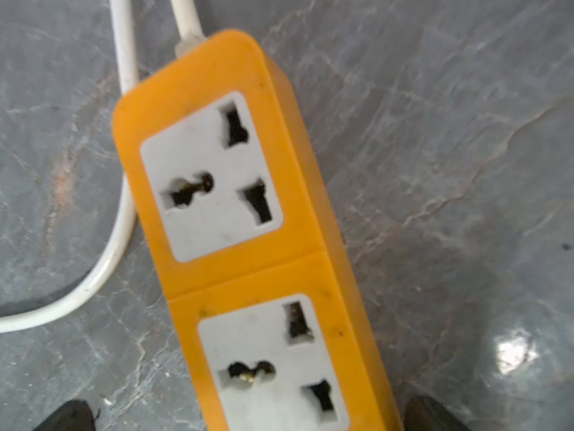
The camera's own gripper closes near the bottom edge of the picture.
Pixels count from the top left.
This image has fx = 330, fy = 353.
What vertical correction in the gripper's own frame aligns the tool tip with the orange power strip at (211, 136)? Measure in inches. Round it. 3 up
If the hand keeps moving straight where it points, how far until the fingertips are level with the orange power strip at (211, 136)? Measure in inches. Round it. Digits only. 1
